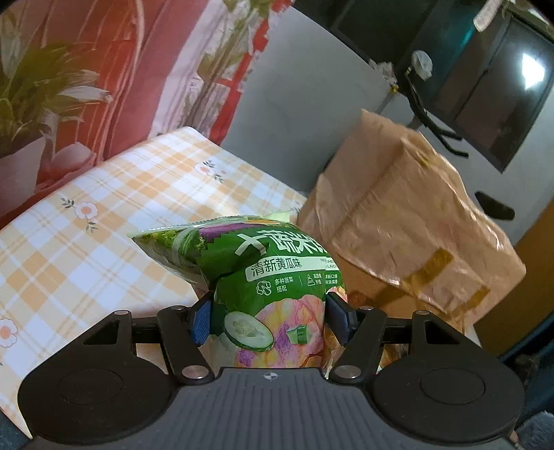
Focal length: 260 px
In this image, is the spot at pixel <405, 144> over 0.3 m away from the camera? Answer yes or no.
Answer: No
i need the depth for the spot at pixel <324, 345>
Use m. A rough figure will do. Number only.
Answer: 0.12
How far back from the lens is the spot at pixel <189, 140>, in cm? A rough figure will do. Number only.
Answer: 49
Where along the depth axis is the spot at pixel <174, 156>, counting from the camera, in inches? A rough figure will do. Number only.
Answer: 16
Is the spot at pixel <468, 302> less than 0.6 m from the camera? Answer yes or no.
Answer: Yes
